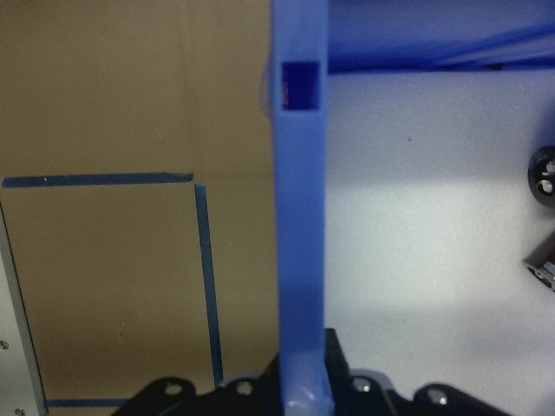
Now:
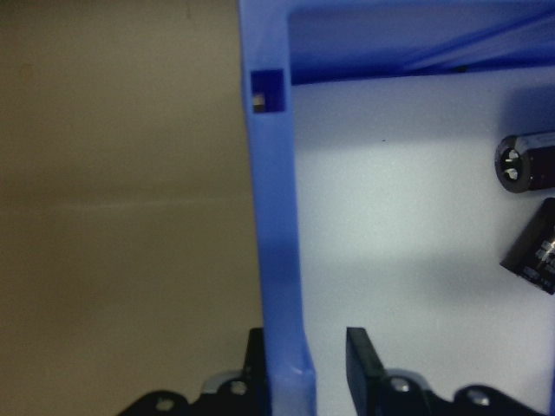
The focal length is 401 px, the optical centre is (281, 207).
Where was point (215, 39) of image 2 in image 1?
out of view
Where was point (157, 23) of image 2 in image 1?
out of view
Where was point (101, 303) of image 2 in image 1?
out of view
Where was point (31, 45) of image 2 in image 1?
out of view
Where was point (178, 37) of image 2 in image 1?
out of view
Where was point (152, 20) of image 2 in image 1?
out of view
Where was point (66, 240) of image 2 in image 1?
out of view
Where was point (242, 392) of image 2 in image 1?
on the gripper
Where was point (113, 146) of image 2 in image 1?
out of view
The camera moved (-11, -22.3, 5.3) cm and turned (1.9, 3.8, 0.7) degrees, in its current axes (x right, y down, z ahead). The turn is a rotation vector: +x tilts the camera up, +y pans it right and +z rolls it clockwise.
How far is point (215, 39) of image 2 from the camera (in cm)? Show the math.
In image 1: out of view, so can't triangulate
Depth ≈ 22.9 cm
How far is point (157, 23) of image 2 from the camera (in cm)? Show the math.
In image 1: out of view, so can't triangulate
Depth ≈ 22.6 cm
